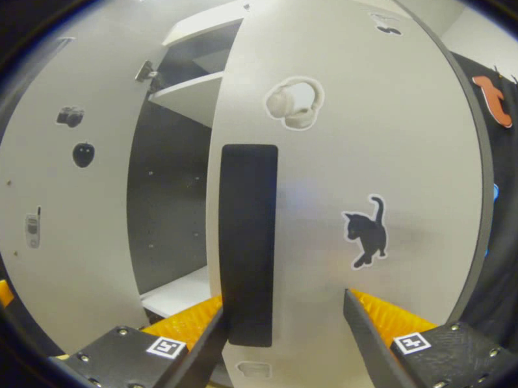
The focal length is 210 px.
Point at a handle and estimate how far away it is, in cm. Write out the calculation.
Location: (248, 242)
Endpoints: (219, 244), (273, 246)
Apparent size = sqrt((273 - 219)^2 + (246 - 244)^2) = 54 px
Real size: about 3.1 cm
Depth = focal length * real size / apparent size = 210 * 3.1 / 54 = 12.1 cm
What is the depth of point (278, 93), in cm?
15.0
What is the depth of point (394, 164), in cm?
14.3
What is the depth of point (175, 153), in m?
0.39
